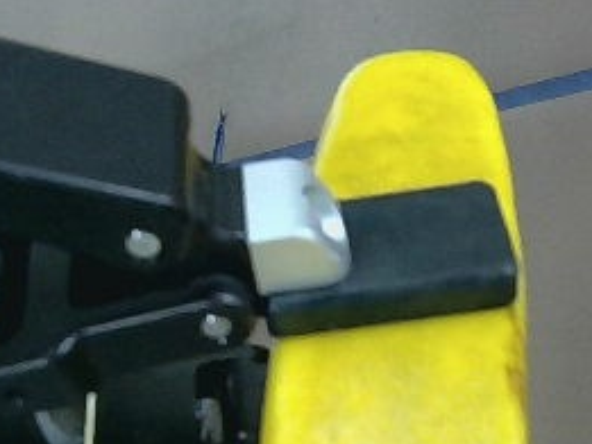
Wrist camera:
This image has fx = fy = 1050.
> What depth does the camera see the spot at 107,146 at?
Estimated at 5.6 in.
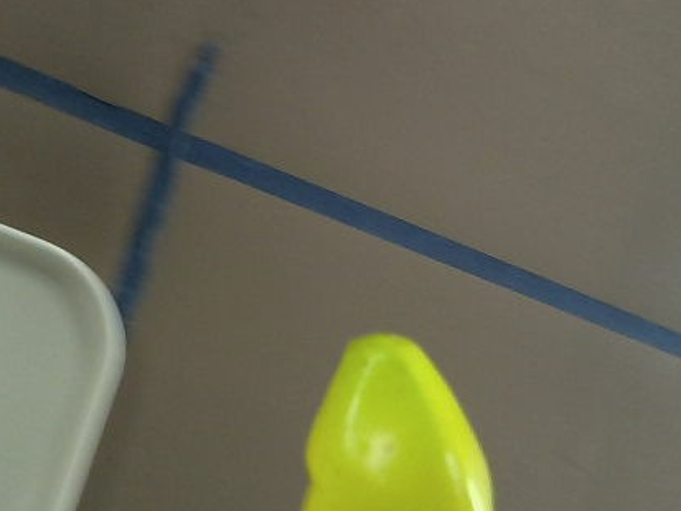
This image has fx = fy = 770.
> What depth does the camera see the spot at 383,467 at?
Estimated at 4.2 in.
